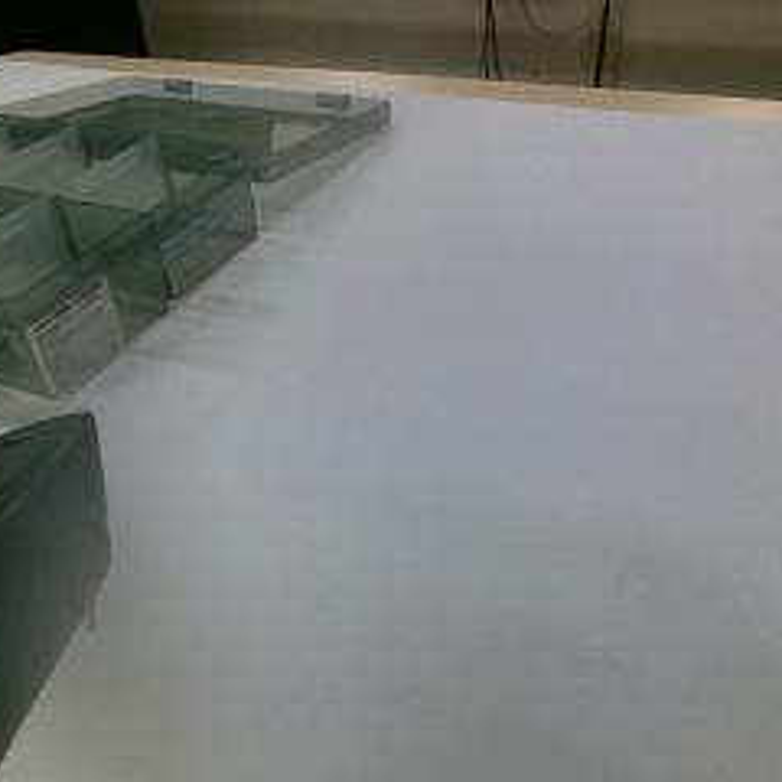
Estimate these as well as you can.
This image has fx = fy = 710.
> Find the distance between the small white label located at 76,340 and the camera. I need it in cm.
Roughly 23 cm.
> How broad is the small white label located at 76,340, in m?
Roughly 0.03 m.
